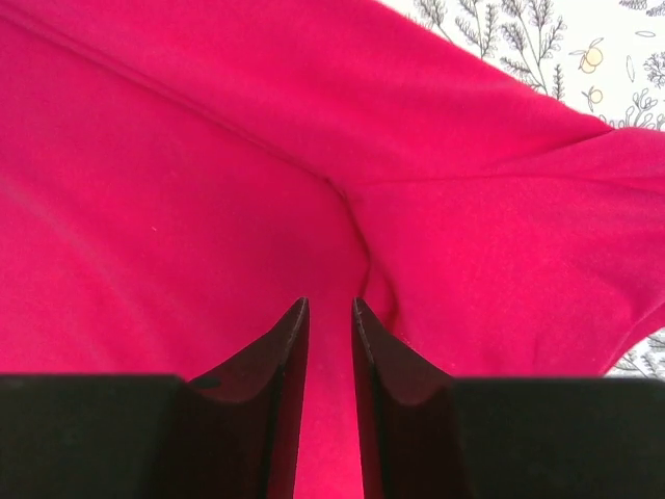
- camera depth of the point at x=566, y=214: 8.7 inches
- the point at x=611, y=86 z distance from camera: 8.6 inches
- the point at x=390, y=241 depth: 8.6 inches
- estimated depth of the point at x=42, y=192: 8.1 inches
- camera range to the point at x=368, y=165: 8.4 inches
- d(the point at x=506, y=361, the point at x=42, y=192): 10.5 inches
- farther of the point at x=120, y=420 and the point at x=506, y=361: the point at x=506, y=361
